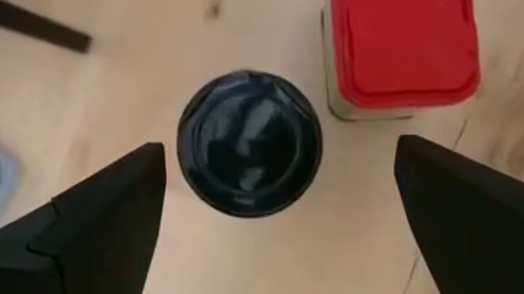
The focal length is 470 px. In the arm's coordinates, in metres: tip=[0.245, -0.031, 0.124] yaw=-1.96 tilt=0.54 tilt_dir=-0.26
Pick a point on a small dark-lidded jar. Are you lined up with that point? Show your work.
Small dark-lidded jar: pixel (249, 142)
Spot straight below the gripper: (278, 165)
Error right in the picture ≈ -0.008 m
Error up in the picture ≈ 0.006 m
Picture right, in the arm's axes = (cos(yaw), sin(yaw)) = (cos(-1.96), sin(-1.96)) = (-0.379, -0.925)
Picture up, in the arm's axes = (-sin(yaw), cos(yaw)) = (0.925, -0.379)
Move = error right × picture right + error up × picture up = -0.008 × (-0.379, -0.925) + 0.006 × (0.925, -0.379) = (0.009, 0.005) m
New position = tip + move = (0.245, -0.031) + (0.009, 0.005) = (0.254, -0.026) m
Distance to move = √(0.009² + 0.005²) = 0.010 m
Lined up (within 0.02 m)? 0.010 < 0.02, so yes
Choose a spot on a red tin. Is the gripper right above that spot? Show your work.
Red tin: pixel (403, 19)
Spot straight below the gripper: (278, 165)
Error right in the picture ≈ 0.044 m
Error up in the picture ≈ 0.049 m
Picture right, in the arm's axes = (cos(yaw), sin(yaw)) = (cos(-1.96), sin(-1.96)) = (-0.379, -0.925)
Picture up, in the arm's axes = (-sin(yaw), cos(yaw)) = (0.925, -0.379)
Move = error right × picture right + error up × picture up = 0.044 × (-0.379, -0.925) + 0.049 × (0.925, -0.379) = (0.029, -0.059) m
New position = tip + move = (0.245, -0.031) + (0.029, -0.059) = (0.274, -0.090) m
Distance to move = √(0.029² + (-0.059)²) = 0.066 m
Lined up (within 0.02 m)? 0.066 ≥ 0.02, so no
